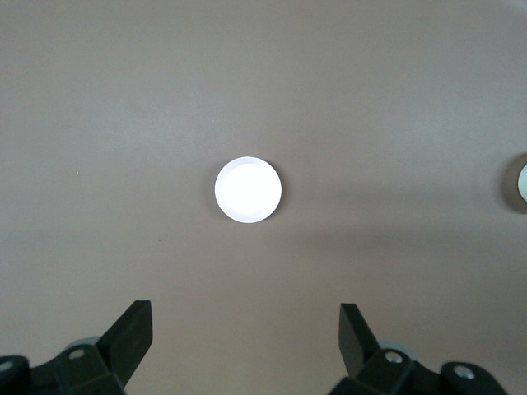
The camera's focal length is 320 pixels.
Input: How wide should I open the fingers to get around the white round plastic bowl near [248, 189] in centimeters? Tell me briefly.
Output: Maybe 12.2 centimetres.
